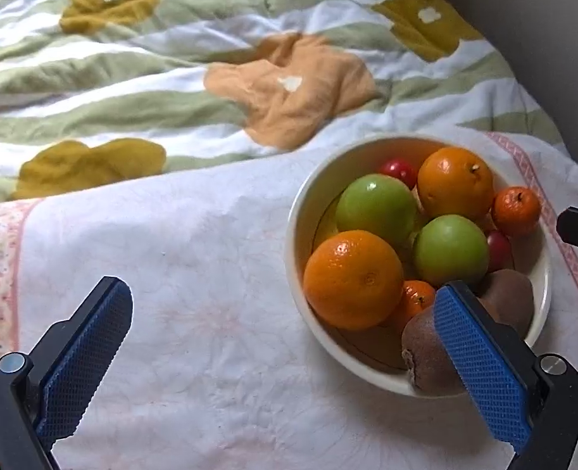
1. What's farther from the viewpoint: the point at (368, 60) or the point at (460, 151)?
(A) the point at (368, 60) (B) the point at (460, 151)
A
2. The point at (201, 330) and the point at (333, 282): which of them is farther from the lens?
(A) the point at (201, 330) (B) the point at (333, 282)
A
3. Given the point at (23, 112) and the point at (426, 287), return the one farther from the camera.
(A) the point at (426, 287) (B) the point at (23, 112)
B
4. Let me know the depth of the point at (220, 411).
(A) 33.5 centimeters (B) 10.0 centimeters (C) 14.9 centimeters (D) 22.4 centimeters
D
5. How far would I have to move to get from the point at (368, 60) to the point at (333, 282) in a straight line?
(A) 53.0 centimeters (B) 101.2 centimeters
A
